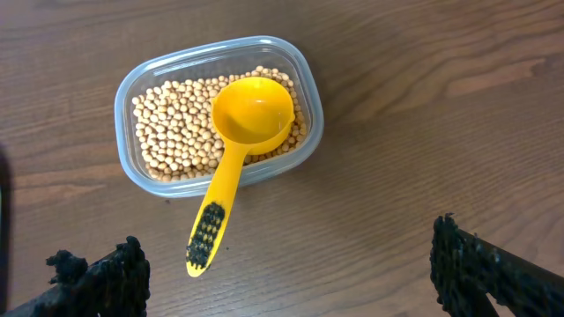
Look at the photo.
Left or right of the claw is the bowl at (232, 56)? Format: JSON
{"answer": "left"}
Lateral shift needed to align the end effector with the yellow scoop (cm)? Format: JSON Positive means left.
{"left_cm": 2.3}
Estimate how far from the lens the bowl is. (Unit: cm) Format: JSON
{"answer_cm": 24.6}
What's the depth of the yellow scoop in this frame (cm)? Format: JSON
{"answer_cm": 24.4}
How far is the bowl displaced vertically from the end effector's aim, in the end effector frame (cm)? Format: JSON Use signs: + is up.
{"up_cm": 4.8}
